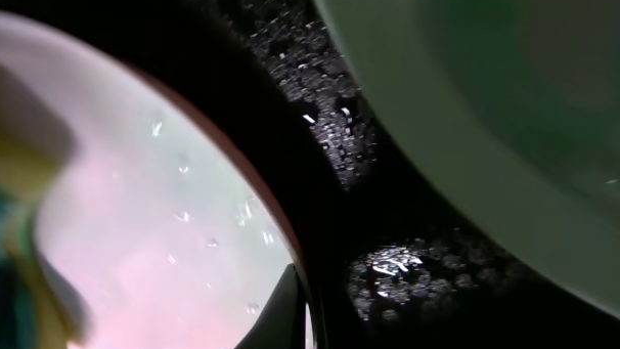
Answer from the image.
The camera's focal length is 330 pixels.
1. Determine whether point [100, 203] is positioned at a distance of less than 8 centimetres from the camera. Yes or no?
No.
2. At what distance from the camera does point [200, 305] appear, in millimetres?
About 128 millimetres.
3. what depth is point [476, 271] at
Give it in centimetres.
About 8.9 centimetres.
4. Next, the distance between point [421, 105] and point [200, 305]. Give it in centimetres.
About 10.9 centimetres.
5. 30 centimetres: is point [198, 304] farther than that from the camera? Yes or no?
No.
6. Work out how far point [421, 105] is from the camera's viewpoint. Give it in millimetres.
About 74 millimetres.
